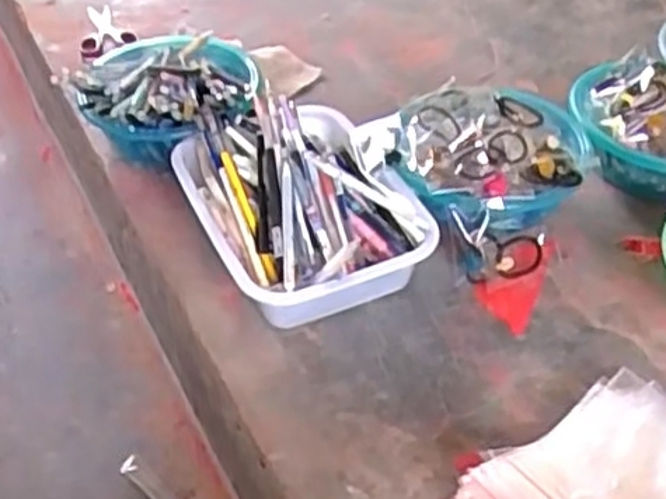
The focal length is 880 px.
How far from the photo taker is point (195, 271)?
96.6 cm

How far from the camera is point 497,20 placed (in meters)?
1.29

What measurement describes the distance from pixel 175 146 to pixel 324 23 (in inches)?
14.99

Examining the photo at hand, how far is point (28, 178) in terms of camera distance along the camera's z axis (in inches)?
55.61

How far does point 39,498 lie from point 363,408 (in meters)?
0.40

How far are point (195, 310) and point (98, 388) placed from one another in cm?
25.4

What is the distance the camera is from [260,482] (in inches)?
31.64

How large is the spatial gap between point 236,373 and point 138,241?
0.25m

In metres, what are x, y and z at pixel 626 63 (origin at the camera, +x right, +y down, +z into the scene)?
(0.354, -0.225, 1.070)

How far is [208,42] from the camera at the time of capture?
1155mm

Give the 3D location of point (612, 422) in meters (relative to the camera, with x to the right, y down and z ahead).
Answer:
(0.234, 0.145, 0.757)

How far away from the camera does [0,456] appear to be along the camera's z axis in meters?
1.02

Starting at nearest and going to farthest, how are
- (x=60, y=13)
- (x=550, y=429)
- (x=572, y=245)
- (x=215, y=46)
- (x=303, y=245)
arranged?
(x=550, y=429) → (x=303, y=245) → (x=572, y=245) → (x=215, y=46) → (x=60, y=13)

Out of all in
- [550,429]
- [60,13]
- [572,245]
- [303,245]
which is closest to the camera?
[550,429]

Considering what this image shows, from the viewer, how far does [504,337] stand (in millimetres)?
879

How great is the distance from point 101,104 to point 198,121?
0.418 feet

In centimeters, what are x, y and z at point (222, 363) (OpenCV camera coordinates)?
(-11.0, 11.2, 87.4)

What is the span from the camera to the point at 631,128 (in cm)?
99.2

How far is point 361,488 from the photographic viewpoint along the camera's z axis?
2.506ft

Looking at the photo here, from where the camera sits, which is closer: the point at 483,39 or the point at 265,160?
the point at 265,160

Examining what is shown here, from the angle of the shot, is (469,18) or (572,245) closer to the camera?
(572,245)

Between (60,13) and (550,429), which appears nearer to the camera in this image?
(550,429)

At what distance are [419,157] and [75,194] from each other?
65.6cm
